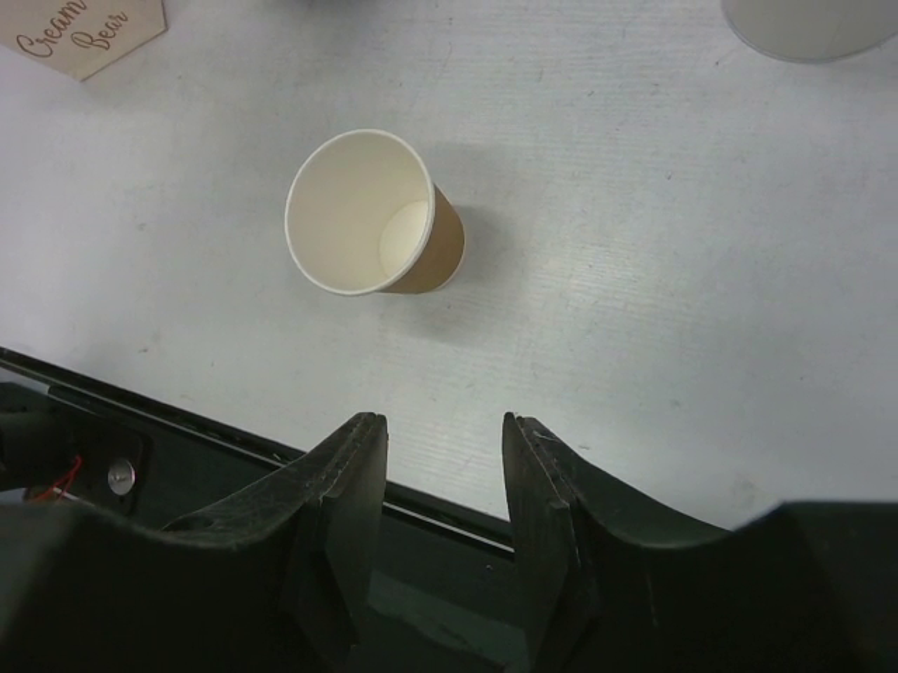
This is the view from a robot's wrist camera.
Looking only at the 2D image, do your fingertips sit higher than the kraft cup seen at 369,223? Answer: no
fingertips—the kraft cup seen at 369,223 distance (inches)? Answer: 9.5
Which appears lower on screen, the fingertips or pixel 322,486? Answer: pixel 322,486
